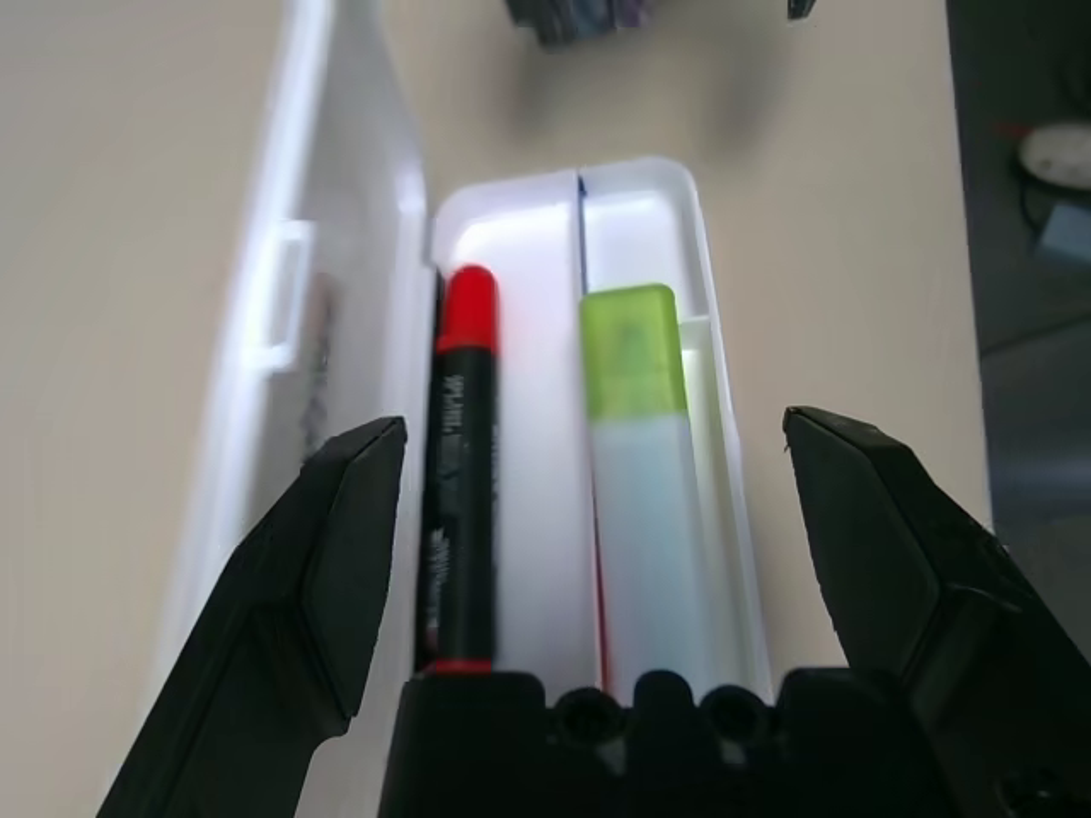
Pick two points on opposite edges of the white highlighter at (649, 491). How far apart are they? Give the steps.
Real span: about 2.6 cm
Edge pixels: (595, 496), (698, 487)
Span in pixels = sqrt((698 - 595)^2 + (496 - 487)^2) = 103 px
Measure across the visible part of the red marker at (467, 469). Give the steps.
Real span: about 1.5 cm
Edge pixels: (438, 469), (493, 469)
Span in pixels = 493 - 438 = 55 px
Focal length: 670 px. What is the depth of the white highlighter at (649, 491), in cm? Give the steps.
Distance from the camera = focal length * real span / span in pixels = 670 * 2.6 / 103 = 16.9 cm
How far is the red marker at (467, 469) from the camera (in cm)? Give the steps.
Distance from the camera = focal length * real span / span in pixels = 670 * 1.5 / 55 = 18.3 cm
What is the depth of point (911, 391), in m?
0.182
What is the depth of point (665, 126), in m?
0.239
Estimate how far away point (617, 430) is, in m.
0.169
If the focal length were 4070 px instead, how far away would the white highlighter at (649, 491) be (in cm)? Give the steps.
Distance from the camera = focal length * real span / span in pixels = 4070 * 2.6 / 103 = 102.7 cm
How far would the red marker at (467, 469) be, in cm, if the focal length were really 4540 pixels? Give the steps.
Distance from the camera = focal length * real span / span in pixels = 4540 * 1.5 / 55 = 123.8 cm
